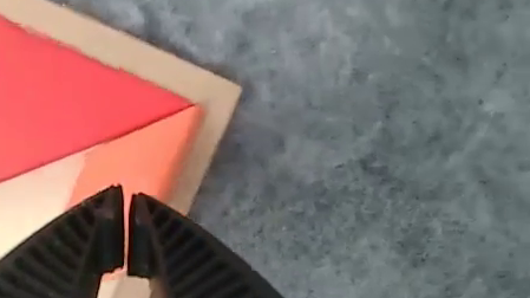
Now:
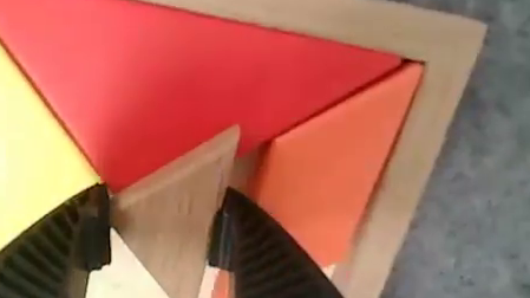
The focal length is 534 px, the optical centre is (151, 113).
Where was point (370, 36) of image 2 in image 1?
[162, 78]
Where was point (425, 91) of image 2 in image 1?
[196, 127]
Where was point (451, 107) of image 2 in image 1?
[214, 143]
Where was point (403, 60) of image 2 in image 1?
[184, 102]
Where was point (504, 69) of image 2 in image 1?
[259, 130]
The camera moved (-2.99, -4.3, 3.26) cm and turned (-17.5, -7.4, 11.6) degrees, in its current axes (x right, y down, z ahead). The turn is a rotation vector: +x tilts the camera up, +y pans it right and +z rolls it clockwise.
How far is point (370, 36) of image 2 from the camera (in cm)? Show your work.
In image 1: (162, 78)
Lens distortion: small
Corrected for the turn = (162, 78) rotated by (17.5, 7.4, -11.6) degrees = (209, -104)
Shift in x = 209 - 370 = -161 px
Pixels from centre = 209 - 151 = 58 px
Depth = (focal length * move right - pixels from centre * move ahead) / shift = (534 * (-2.99) - 58 * 3.26) / (-161) = (-1596.66 - 189.08) / (-161) = -1785.74 / (-161) = 11.1 cm
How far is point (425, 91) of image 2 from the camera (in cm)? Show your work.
In image 1: (196, 127)
Lens distortion: small
Corrected for the turn = (196, 127) rotated by (17.5, 7.4, -11.6) degrees = (255, -58)
Shift in x = 255 - 425 = -170 px
Pixels from centre = 255 - 151 = 104 px
Depth = (focal length * move right - pixels from centre * move ahead) / shift = (534 * (-2.99) - 104 * 3.26) / (-170) = (-1596.66 - 339.04) / (-170) = -1935.7 / (-170) = 11.4 cm
